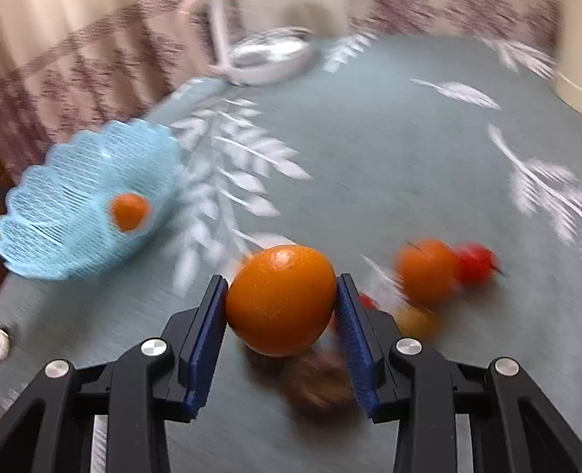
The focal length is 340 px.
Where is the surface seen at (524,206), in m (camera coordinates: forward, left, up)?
(0.215, -0.182, 0.018)

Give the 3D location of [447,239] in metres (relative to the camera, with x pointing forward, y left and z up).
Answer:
(0.220, -0.111, -0.004)

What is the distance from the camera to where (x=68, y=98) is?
99.9 cm

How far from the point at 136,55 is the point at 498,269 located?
858 millimetres

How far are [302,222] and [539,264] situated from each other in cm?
18.4

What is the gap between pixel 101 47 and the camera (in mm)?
678

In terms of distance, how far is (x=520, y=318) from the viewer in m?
0.17

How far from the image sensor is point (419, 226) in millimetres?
234

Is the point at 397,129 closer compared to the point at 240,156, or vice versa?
the point at 397,129

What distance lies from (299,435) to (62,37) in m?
1.17

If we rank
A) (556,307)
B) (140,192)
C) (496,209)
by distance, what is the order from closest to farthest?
(556,307), (496,209), (140,192)

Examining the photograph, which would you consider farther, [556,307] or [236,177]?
[236,177]

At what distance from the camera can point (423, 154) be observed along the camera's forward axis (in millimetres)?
278

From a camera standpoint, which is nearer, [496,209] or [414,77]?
[496,209]

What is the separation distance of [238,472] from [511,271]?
0.21 m

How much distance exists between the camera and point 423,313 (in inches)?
6.77

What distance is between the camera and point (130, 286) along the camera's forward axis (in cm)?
25.7

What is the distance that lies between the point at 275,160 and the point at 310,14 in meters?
0.47

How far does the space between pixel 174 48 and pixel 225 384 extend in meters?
0.73

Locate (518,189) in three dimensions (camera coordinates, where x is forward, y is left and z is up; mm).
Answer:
(226, -185, 33)

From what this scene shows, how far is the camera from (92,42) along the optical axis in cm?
65.9

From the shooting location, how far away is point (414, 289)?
0.18 m

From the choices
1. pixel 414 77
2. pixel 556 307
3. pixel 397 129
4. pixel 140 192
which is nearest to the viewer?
pixel 556 307
